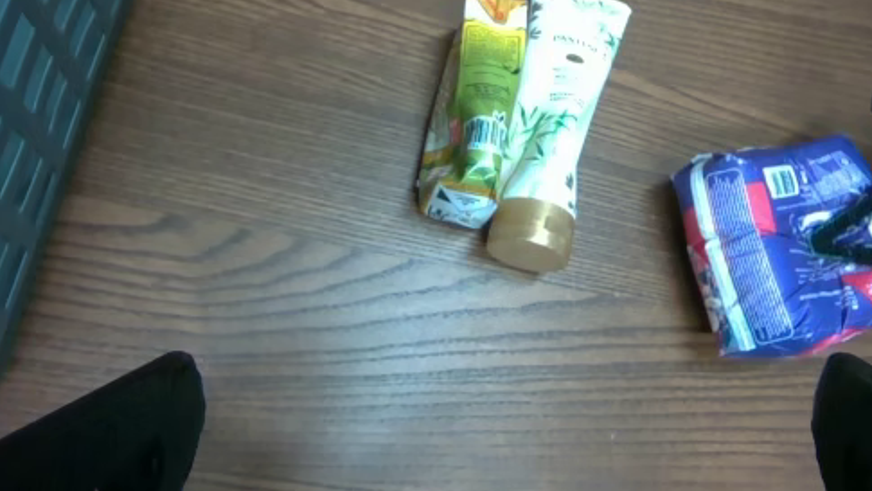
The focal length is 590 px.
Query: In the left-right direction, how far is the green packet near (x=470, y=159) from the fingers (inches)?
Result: 0.6 in left
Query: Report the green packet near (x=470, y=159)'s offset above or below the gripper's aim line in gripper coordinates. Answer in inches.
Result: 2.1 in down
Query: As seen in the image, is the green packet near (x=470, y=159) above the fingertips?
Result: yes
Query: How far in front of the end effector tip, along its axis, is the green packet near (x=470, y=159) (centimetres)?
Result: 20.8 cm
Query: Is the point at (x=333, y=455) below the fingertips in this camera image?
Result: yes
